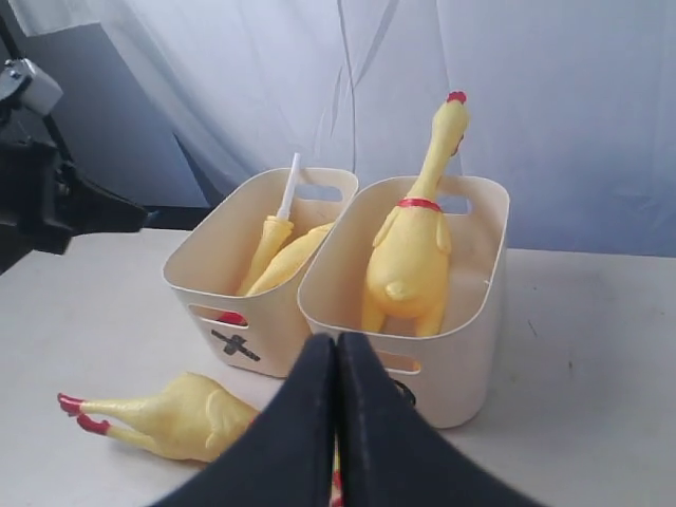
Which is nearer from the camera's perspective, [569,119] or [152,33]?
[569,119]

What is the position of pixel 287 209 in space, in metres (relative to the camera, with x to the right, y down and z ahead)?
(-0.067, -0.030, 0.709)

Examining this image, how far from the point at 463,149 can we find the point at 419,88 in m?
0.11

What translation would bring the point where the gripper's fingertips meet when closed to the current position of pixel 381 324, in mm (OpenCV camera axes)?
(50, 69, 443)

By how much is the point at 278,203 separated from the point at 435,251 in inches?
11.10

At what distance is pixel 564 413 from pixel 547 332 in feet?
0.33

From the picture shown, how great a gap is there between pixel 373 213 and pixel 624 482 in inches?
14.16

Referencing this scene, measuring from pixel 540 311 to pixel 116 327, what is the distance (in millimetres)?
578

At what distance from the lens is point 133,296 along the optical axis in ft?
2.67

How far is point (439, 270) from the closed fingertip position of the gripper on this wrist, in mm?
435

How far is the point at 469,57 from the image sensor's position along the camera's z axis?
0.69m

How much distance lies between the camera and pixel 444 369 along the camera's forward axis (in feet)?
1.45

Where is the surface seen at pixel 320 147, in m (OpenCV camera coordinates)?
(-0.028, -0.146, 0.903)

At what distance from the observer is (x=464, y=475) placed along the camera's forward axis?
0.07 meters

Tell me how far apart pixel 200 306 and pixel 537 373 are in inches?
14.14

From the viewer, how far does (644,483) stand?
43.2 centimetres

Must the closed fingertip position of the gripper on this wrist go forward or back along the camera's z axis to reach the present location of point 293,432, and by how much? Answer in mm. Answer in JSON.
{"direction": "back", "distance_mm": 44}

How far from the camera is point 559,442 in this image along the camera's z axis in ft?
1.56

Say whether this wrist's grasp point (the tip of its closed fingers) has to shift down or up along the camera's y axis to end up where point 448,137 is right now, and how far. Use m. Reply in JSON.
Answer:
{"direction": "up", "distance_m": 0.136}

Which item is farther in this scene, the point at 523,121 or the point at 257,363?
the point at 523,121

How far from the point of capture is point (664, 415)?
474mm

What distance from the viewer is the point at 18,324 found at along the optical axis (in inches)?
32.69

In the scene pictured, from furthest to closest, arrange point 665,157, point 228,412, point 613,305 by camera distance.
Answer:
1. point 665,157
2. point 613,305
3. point 228,412

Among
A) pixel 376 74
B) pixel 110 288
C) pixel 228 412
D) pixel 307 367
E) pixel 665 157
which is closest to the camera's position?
pixel 307 367

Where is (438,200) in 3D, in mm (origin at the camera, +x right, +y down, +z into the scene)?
(125, -38, 637)

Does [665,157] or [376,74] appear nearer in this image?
[665,157]

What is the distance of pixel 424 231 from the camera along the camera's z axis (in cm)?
54.9
